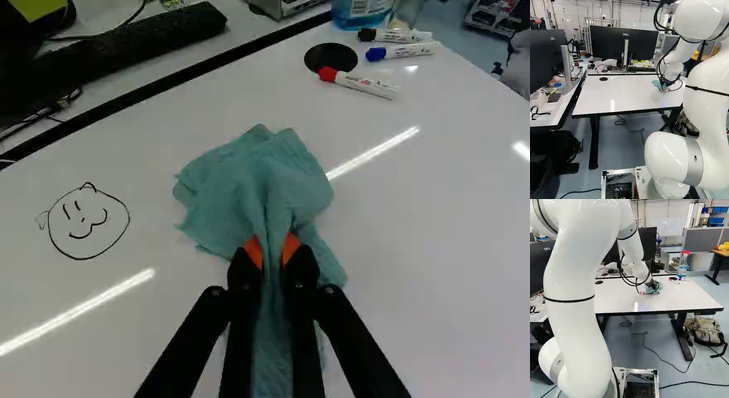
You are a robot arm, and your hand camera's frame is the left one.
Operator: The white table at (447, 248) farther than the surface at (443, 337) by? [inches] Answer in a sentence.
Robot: Along the viewing axis, the white table at (447, 248) lies beyond the surface at (443, 337) by 1.2 in.
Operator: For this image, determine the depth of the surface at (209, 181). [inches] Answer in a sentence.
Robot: The distance from the camera to the surface at (209, 181) is 8.7 in.
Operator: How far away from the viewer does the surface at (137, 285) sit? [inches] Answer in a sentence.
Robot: From the viewpoint of this photo, the surface at (137, 285) is 8.2 in away.
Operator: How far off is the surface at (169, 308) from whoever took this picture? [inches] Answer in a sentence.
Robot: The surface at (169, 308) lies at roughly 7.8 in from the camera.
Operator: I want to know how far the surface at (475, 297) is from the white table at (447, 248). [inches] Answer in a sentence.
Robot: From the surface at (475, 297) to the white table at (447, 248) it is 1.9 in.
